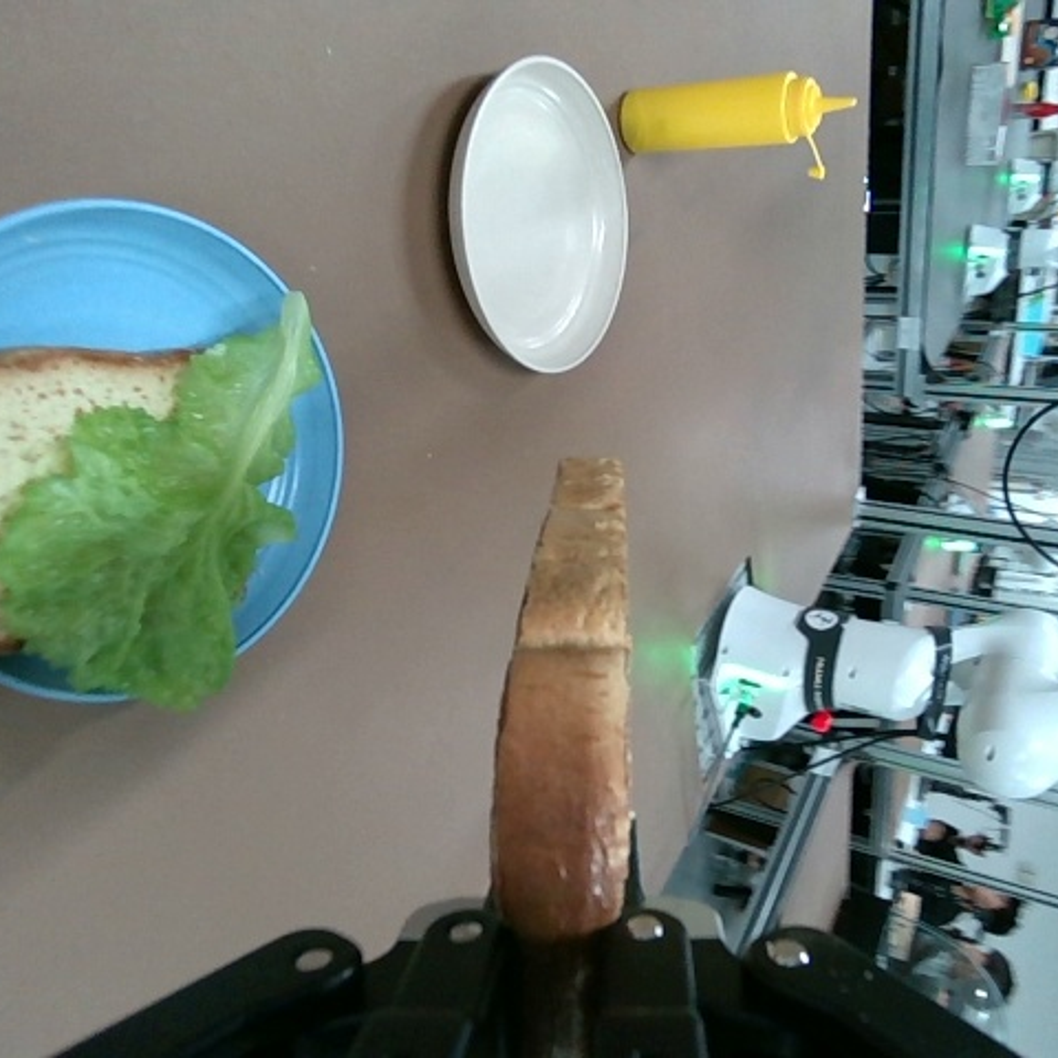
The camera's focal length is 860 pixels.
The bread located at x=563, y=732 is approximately 2 centimeters in width.
